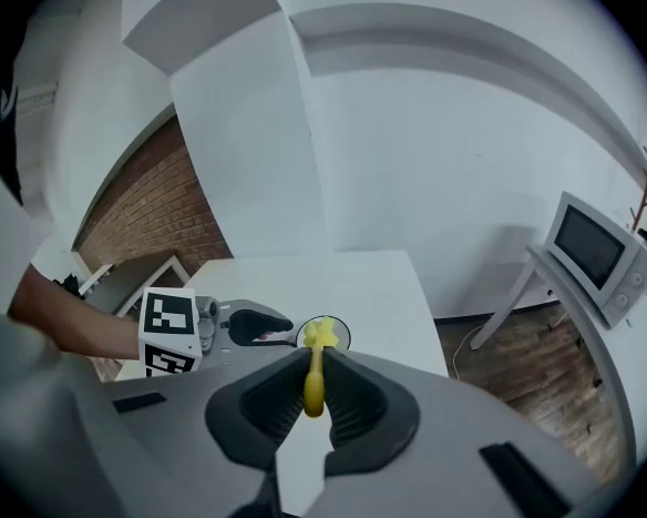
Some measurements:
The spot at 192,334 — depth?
13.2 centimeters

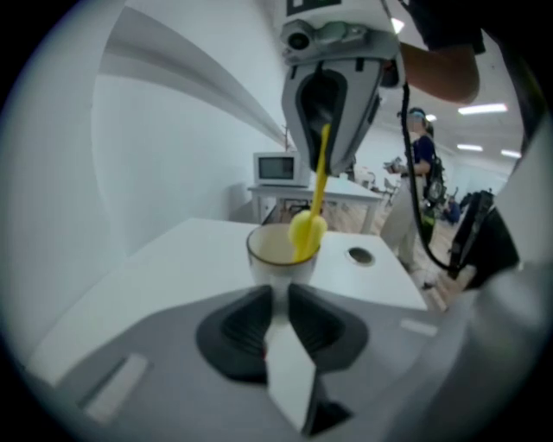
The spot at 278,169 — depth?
93.7 centimeters

